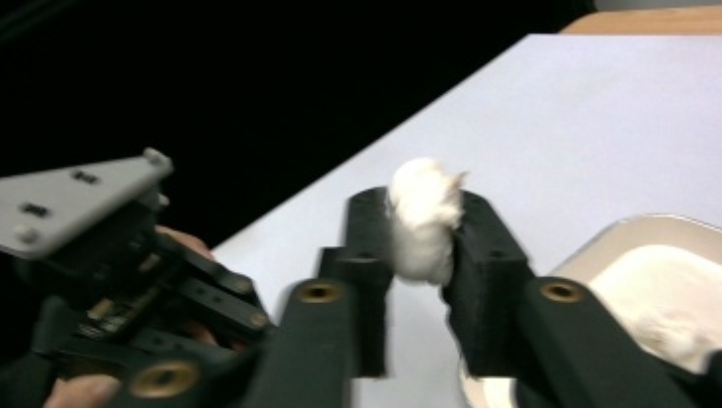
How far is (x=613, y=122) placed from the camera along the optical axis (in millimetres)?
337

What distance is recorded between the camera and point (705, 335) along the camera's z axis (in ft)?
0.61

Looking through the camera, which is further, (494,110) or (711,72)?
(494,110)

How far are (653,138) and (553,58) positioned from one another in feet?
0.70

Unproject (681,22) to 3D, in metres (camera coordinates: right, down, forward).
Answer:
(0.332, -0.188, 0.429)

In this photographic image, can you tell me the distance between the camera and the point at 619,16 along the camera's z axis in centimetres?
50.9

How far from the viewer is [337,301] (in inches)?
2.73

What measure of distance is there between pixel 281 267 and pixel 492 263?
356 millimetres

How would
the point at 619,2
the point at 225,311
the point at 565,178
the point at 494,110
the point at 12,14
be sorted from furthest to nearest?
the point at 619,2 → the point at 12,14 → the point at 494,110 → the point at 565,178 → the point at 225,311

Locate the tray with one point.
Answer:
(673, 227)

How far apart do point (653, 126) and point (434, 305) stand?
0.21m

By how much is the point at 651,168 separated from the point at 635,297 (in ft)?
0.36

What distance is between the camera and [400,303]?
301 mm

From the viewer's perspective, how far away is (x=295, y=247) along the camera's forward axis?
431 mm

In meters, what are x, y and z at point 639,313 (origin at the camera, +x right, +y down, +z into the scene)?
(0.138, 0.054, 0.209)

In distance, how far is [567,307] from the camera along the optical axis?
0.218ft

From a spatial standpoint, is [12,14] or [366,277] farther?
[12,14]

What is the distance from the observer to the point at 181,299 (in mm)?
185

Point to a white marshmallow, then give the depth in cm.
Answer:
[420,219], 9.2 cm
